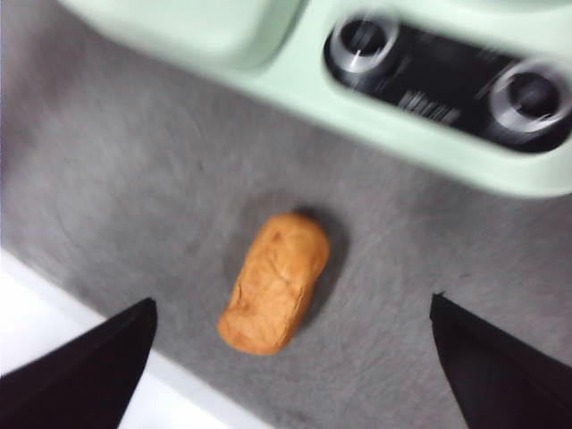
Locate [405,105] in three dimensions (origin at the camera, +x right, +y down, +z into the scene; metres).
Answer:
(0.060, -0.058, 0.217)

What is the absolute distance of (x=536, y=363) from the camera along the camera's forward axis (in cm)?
8.2

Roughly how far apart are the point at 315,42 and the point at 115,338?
0.644ft

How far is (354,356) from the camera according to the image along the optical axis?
269mm

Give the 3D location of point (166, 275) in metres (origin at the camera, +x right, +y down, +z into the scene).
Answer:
(-0.097, 0.048, 0.310)

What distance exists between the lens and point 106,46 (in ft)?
1.117

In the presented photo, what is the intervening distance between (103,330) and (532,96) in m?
0.195

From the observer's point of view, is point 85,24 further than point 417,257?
Yes

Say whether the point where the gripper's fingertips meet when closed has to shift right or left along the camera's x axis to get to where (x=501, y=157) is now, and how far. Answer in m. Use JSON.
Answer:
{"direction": "right", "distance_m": 0.103}

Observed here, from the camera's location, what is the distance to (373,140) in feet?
0.766

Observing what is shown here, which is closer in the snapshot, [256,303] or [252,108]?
[256,303]

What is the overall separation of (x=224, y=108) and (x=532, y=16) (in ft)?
0.664

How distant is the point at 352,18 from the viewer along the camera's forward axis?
0.690ft

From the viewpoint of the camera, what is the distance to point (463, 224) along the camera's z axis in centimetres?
25.6

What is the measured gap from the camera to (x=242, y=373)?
28.9cm

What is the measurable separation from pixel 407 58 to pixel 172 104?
0.187 meters

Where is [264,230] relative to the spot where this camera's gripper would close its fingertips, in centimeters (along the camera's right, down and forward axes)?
(-2.0, -1.9, 13.3)

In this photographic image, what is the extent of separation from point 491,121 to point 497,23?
0.169 ft

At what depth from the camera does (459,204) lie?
0.845ft

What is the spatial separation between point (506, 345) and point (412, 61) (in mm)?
169

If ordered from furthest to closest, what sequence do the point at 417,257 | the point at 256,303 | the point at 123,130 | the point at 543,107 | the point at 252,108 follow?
the point at 123,130
the point at 252,108
the point at 417,257
the point at 256,303
the point at 543,107

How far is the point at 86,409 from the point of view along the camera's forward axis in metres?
0.089

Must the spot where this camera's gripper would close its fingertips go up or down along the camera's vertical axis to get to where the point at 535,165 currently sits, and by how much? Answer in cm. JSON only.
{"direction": "up", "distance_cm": 5.3}

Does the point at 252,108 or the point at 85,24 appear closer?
the point at 252,108

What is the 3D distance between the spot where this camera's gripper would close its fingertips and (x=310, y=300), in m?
0.160

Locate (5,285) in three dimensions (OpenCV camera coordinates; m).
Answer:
(-0.249, 0.063, 0.350)

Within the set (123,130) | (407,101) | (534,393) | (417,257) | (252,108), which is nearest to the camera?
(534,393)
